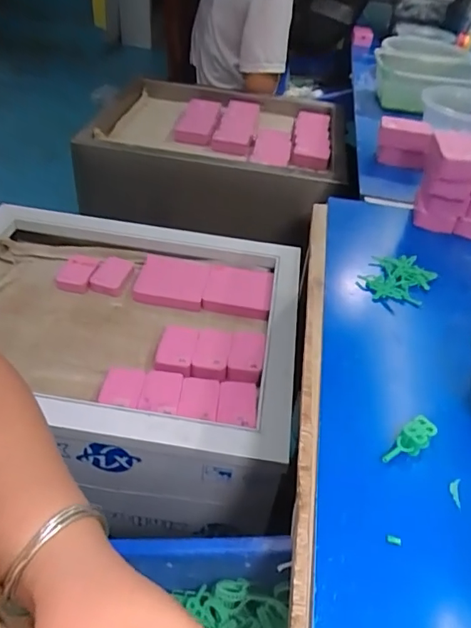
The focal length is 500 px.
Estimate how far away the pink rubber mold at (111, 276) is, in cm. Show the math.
Opposite edges: (120, 258), (100, 293)
True span ≈ 6.2 cm
Span in the image = √((120 - 100)² + (293 - 258)²) = 40 px
Depth = focal length · true span / span in the image = 500 · 6.2 / 40 = 77.5 cm
